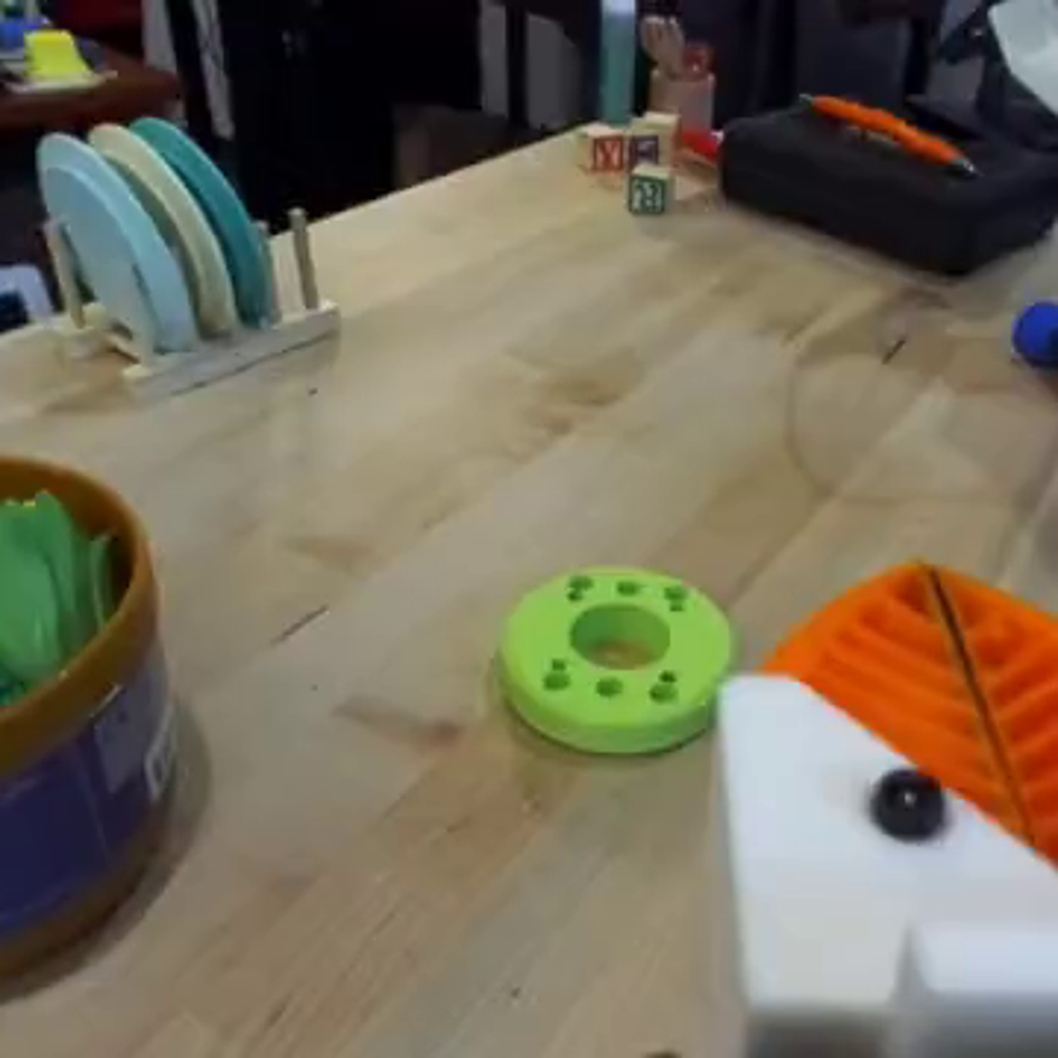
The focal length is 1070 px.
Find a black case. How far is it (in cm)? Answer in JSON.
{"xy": [809, 171], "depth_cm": 81.6}
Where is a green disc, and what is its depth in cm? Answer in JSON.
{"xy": [618, 636], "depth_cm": 42.1}
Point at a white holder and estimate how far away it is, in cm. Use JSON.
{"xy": [163, 371], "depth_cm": 55.7}
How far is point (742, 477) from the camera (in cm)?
53.8
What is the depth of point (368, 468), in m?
0.519
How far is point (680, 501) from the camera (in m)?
0.516
